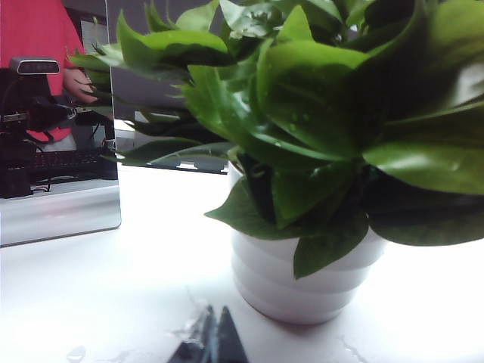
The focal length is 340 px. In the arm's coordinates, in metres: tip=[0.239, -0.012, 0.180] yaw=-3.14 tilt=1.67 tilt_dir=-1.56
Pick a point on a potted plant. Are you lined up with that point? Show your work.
Potted plant: pixel (302, 175)
Where the gripper would land if lowered straight down: below the image
Gap right in the image ≈ 0.035 m
Gap up in the image ≈ 0.085 m
Image right, in the arm's axes = (cos(yaw), sin(yaw)) = (cos(-3.14), sin(-3.14)) = (-1.000, -0.002)
Image up, in the arm's axes = (-sin(yaw), cos(yaw)) = (0.002, -1.000)
Move = gap right × image right + gap up × image up = 0.035 × (-1.000, -0.002) + 0.085 × (0.002, -1.000) = (-0.035, -0.085) m
New position = tip + move = (0.239, -0.012) + (-0.035, -0.085) = (0.204, -0.097) m
Length of the move = √((-0.035)² + (-0.085)²) = 0.092 m
Lined up (within 0.02 m)? 0.092 ≥ 0.02, so no
